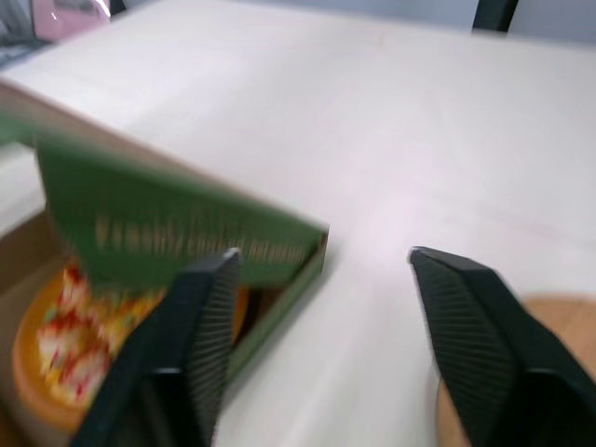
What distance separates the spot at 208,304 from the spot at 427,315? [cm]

5.9

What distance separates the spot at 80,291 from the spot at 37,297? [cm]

3.2

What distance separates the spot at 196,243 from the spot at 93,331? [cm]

15.0

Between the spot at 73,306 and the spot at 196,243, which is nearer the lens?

spot at 196,243

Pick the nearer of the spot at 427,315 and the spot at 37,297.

spot at 427,315

